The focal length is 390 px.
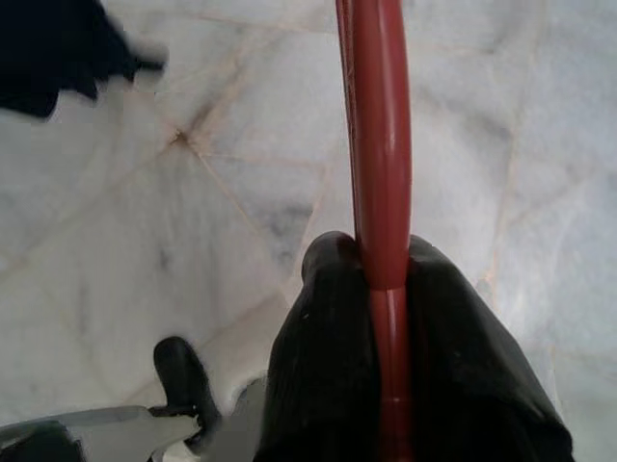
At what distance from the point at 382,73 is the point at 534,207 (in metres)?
0.657

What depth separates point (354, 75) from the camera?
2.76 inches

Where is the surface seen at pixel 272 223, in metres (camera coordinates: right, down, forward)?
(-0.061, -0.009, 0.648)

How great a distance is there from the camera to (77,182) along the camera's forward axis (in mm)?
680

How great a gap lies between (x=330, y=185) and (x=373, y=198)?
1.905 ft

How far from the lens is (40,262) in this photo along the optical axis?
0.674 meters

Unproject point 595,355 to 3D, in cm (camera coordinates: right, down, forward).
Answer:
(43.9, 19.4, 60.3)

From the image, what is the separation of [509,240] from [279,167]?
38.9 centimetres

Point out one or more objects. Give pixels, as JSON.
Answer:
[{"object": "red hanger", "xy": [376, 115]}]

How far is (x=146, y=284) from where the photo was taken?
0.657 m

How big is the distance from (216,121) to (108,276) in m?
0.321

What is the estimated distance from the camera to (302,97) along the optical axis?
659mm

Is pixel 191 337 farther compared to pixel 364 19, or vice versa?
pixel 191 337

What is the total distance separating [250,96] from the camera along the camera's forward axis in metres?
0.666

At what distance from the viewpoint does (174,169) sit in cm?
66.7

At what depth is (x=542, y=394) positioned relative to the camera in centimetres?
5.9

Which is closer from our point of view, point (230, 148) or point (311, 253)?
point (311, 253)

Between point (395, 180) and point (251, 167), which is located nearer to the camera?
point (395, 180)
